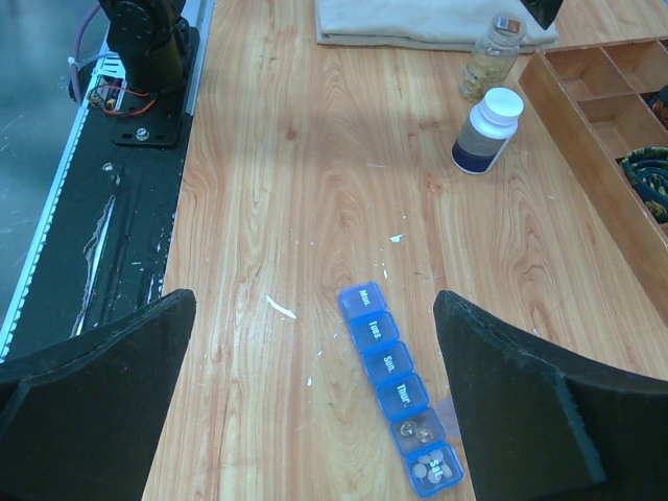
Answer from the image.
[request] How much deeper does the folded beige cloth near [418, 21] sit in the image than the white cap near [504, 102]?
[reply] ~149 mm
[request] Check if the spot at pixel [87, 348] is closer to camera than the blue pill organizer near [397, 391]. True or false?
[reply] True
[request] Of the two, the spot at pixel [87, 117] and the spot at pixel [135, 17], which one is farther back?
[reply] The spot at pixel [87, 117]
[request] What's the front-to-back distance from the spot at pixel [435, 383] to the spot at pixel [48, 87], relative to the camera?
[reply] ~119 mm
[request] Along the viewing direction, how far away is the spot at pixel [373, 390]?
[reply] ~347 mm
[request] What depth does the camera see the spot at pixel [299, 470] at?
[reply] ~316 mm
